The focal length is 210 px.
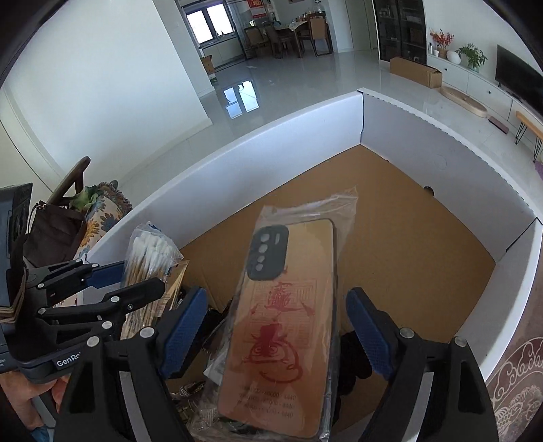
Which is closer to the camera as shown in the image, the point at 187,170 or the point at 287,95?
the point at 187,170

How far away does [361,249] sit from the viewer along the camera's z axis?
0.213 metres

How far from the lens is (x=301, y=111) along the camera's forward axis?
0.227 metres

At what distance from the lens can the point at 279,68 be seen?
2.593 m

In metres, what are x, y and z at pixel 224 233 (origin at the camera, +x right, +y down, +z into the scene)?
(-0.066, 0.000, 0.271)

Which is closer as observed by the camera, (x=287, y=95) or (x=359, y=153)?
(x=359, y=153)

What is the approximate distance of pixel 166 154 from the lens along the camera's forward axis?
167.8cm

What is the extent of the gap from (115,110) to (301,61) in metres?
3.067

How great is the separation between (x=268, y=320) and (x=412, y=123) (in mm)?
284

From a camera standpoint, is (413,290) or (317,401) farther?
(413,290)

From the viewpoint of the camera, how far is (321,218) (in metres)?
0.171

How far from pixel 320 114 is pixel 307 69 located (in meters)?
2.994

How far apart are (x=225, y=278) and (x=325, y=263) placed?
0.132 m

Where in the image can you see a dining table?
(299, 29)

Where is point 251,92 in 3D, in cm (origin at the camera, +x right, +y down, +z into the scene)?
(-28.5, -170.1, 209.7)

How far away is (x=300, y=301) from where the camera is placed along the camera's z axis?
5.30 inches

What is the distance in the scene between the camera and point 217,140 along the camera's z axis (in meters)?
1.545

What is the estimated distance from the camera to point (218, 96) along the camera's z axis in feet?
7.631
